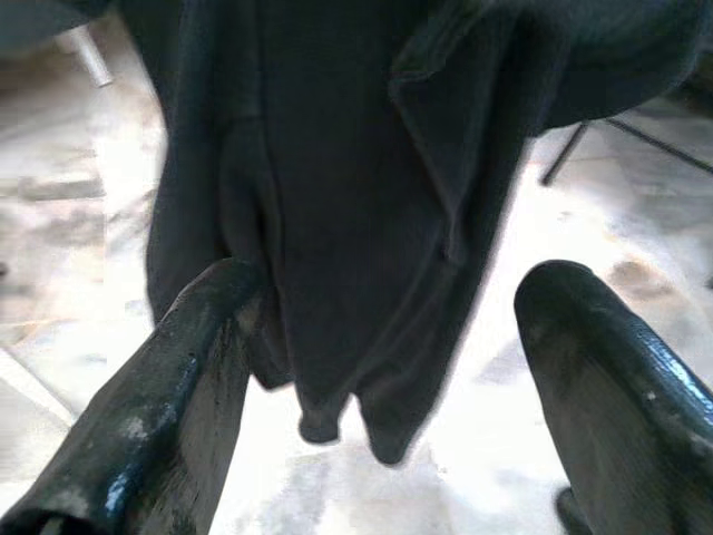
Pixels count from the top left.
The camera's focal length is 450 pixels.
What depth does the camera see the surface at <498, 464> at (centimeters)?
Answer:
73.0 centimeters
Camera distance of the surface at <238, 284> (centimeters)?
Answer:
8.4 centimeters
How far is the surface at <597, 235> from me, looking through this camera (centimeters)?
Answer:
96.0 centimeters
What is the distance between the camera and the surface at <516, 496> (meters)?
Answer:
0.704 meters
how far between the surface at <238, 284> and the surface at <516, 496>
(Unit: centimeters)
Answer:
76.5 centimeters
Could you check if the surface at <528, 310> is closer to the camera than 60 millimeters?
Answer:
No
